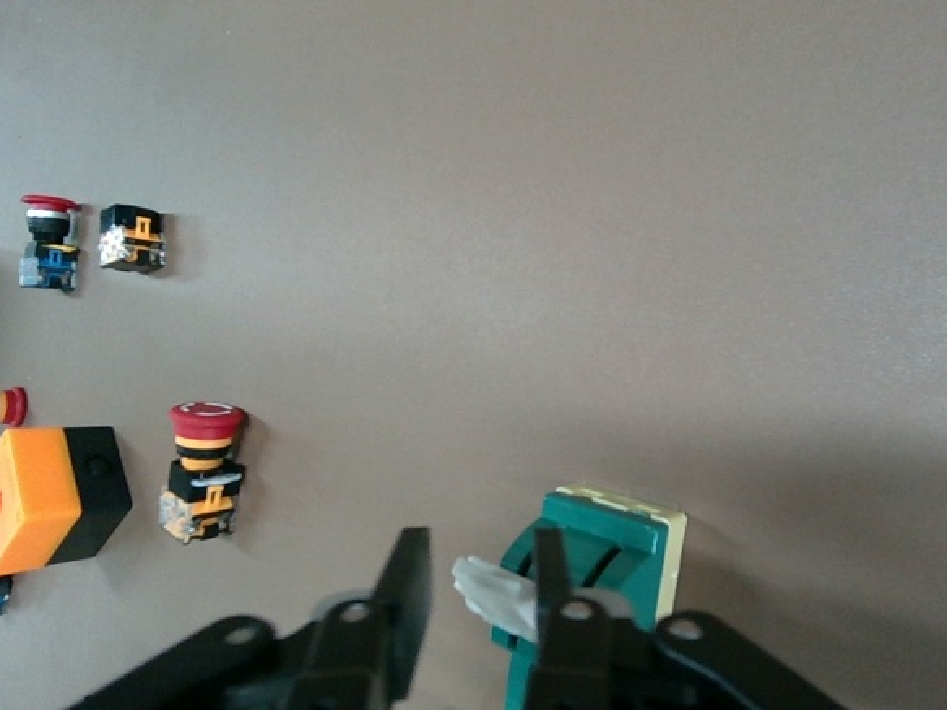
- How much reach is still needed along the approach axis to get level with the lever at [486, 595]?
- Approximately 12 mm.
